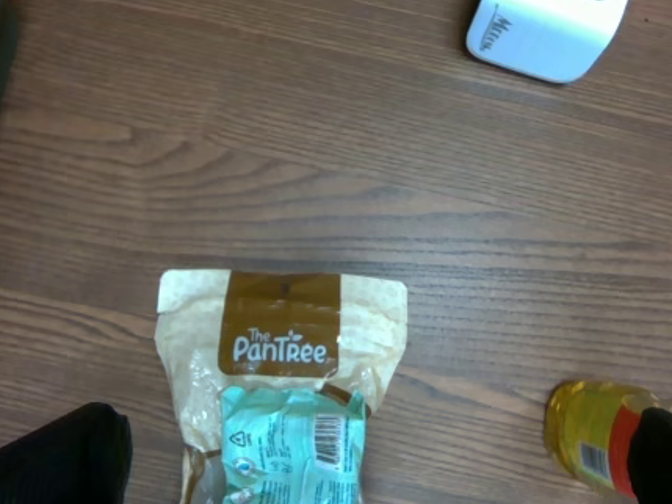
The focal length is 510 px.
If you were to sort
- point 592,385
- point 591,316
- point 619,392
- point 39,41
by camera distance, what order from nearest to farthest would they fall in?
point 619,392, point 592,385, point 591,316, point 39,41

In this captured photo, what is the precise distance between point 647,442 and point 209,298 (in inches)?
10.49

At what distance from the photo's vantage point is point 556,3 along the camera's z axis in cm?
31.0

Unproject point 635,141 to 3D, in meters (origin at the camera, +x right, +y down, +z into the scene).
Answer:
(0.223, -0.083, 0.364)

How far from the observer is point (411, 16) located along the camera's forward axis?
0.376 m

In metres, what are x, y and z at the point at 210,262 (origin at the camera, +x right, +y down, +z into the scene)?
(-0.082, 0.007, 0.344)

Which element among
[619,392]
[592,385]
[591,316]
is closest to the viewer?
[619,392]

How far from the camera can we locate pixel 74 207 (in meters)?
0.347

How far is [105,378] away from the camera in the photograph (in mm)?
330

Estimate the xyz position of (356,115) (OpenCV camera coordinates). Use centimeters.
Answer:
(1.5, -9.7, 36.2)

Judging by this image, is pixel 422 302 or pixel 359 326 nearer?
pixel 359 326

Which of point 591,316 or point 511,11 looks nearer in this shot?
point 511,11

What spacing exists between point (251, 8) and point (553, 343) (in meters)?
0.321

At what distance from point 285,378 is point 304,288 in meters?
0.056

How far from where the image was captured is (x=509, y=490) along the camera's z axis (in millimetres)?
324

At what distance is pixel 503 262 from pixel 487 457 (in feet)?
0.431

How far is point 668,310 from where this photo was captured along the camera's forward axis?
34.5cm

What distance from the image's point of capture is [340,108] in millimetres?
363

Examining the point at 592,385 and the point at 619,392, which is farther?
the point at 592,385

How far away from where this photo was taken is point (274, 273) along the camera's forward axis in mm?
343

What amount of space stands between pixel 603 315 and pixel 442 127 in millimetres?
175

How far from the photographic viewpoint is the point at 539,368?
0.337 metres

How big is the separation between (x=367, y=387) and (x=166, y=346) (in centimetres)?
12.3
